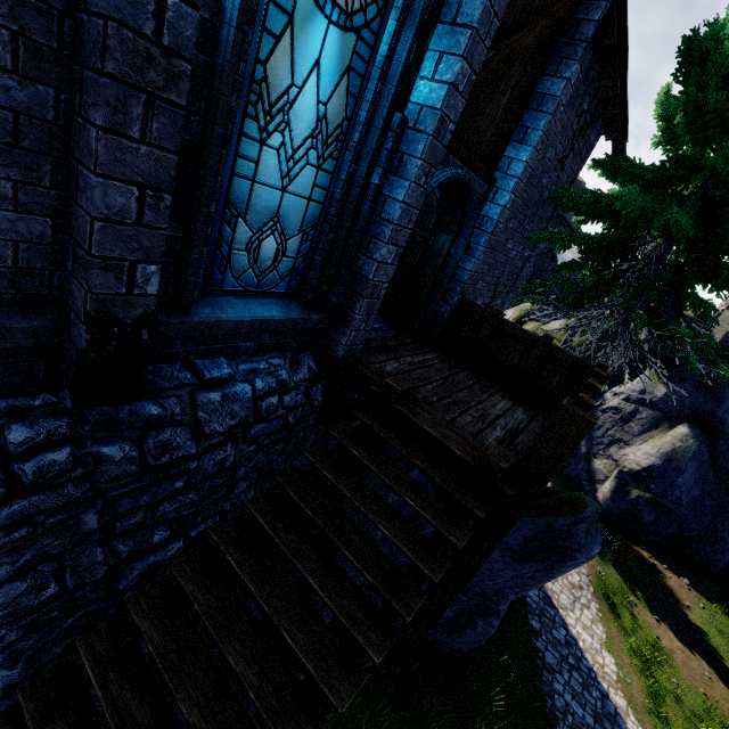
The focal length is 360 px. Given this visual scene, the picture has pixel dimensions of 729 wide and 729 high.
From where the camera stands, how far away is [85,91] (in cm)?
200

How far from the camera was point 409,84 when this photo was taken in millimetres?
3930

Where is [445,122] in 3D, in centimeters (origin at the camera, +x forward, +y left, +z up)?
(403, -90, 268)

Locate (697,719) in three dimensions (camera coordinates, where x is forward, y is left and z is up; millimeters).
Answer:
(11516, -10526, -11210)

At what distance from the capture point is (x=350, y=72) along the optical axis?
3.42 meters

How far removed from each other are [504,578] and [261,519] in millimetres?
6342

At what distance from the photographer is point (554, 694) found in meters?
10.5

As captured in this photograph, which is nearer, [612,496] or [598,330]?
[598,330]

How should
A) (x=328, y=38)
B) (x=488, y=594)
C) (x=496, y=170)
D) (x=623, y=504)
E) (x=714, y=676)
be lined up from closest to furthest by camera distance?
(x=328, y=38) < (x=496, y=170) < (x=488, y=594) < (x=714, y=676) < (x=623, y=504)

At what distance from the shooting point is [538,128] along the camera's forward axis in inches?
234

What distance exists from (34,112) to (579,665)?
16.9 metres

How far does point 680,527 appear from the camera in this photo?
18.7 meters

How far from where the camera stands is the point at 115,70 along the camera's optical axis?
1879mm

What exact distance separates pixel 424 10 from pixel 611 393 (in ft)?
82.5

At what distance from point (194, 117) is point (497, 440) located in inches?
184

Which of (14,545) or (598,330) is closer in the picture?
(14,545)

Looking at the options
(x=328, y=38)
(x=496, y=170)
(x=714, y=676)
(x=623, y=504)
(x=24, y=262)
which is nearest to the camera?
(x=24, y=262)

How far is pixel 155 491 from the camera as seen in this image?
3395mm

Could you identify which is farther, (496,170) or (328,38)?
(496,170)

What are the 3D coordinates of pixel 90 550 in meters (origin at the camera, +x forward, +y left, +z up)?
(3.24, 2.43, -1.65)

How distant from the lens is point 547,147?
7.50 meters

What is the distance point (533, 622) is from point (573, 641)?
144 cm

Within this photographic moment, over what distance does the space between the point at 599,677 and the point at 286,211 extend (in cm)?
1607
